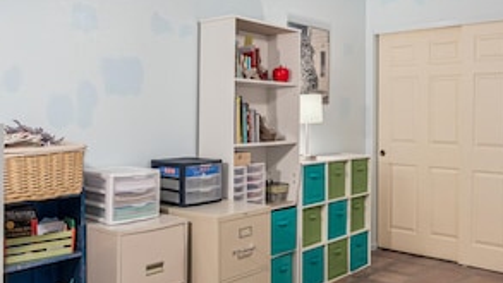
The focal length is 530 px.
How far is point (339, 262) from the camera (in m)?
4.035
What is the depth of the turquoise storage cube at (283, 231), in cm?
354.3
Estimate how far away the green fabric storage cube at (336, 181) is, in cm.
405.1
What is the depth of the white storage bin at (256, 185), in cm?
344.3
